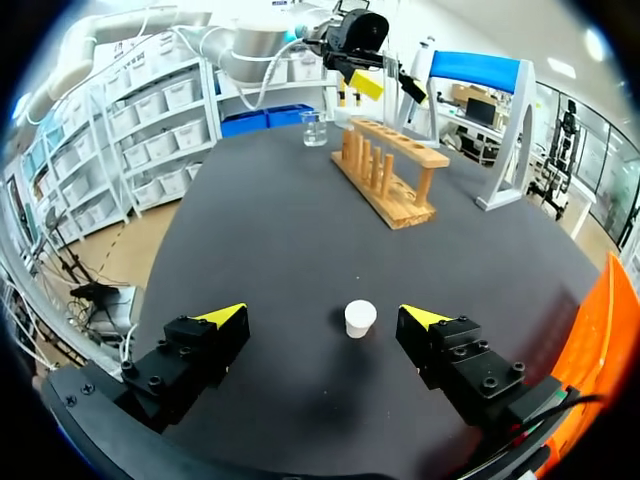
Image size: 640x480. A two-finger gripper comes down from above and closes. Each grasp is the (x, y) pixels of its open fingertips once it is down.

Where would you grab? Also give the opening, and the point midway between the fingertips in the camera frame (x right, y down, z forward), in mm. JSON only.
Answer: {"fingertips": [[330, 319], [385, 330]], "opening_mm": 42, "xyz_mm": [25, 68, 145]}

